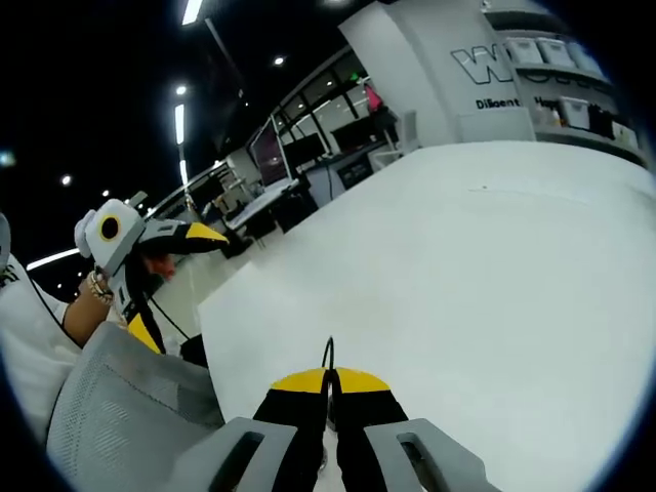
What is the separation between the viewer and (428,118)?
1.529 m

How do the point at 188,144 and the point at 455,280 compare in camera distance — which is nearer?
the point at 455,280

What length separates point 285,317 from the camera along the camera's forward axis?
0.304m

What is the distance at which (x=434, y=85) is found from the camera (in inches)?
52.77

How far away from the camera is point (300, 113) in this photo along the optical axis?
11.224 ft

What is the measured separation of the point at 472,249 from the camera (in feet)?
0.803

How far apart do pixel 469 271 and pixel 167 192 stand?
5.902 m

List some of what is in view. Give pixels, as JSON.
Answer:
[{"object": "held ring", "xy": [328, 354]}]

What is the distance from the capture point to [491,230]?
254mm

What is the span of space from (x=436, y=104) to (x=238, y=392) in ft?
7.393

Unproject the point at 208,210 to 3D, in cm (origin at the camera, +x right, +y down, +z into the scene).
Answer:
(-215.4, -86.2, 332.7)

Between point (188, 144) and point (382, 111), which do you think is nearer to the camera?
point (382, 111)

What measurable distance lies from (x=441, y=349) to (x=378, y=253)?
0.193m

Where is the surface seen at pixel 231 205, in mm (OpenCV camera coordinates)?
(-2054, -1113, 4045)

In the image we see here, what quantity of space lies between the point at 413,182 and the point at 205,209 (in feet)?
12.251

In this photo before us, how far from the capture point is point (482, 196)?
1.100ft

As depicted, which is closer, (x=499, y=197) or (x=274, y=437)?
(x=274, y=437)

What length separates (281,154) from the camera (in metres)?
0.611
